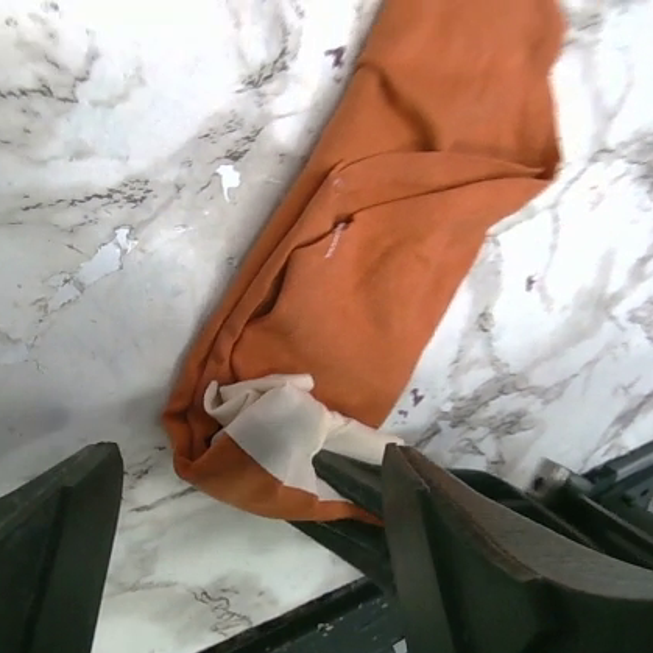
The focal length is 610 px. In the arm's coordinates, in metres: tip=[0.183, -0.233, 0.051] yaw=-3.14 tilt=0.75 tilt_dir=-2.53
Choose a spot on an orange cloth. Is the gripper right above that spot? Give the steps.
Orange cloth: pixel (437, 144)
Going straight down, the gripper lands at: (171, 397)
Error right in the picture ≈ 0.091 m
Error up in the picture ≈ 0.064 m
Picture right, in the arm's axes = (cos(yaw), sin(yaw)) = (cos(-3.14), sin(-3.14)) = (-1.000, -0.002)
Picture up, in the arm's axes = (-sin(yaw), cos(yaw)) = (0.002, -1.000)
Move = error right × picture right + error up × picture up = 0.091 × (-1.000, -0.002) + 0.064 × (0.002, -1.000) = (-0.091, -0.064) m
Target = tip + move = (0.183, -0.233) + (-0.091, -0.064) = (0.092, -0.297) m
Distance to move = √((-0.091)² + (-0.064)²) = 0.111 m
Lined up (within 0.02 m)? 0.111 ≥ 0.02, so no
